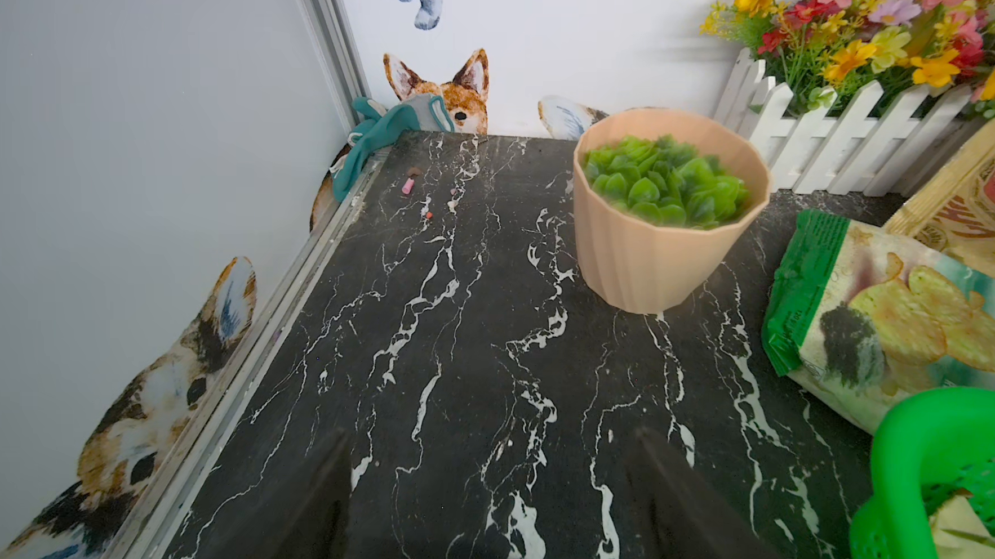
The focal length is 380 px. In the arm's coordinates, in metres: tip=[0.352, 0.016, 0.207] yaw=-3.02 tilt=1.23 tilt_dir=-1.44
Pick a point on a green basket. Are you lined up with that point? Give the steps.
Green basket: pixel (944, 460)
Spot straight below the gripper: (509, 550)
Gap right in the picture ≈ 0.240 m
Gap up in the picture ≈ 0.029 m
Picture right, in the arm's axes = (cos(yaw), sin(yaw)) = (cos(-3.02), sin(-3.02)) = (-0.993, -0.121)
Picture up, in the arm's axes = (-sin(yaw), cos(yaw)) = (0.121, -0.993)
Move = gap right × picture right + gap up × picture up = 0.240 × (-0.993, -0.121) + 0.029 × (0.121, -0.993) = (-0.235, -0.058) m
New position = tip + move = (0.352, 0.016) + (-0.235, -0.058) = (0.117, -0.042) m
Distance to move = √((-0.235)² + (-0.058)²) = 0.242 m
Lined up (within 0.02 m)? 0.242 ≥ 0.02, so no
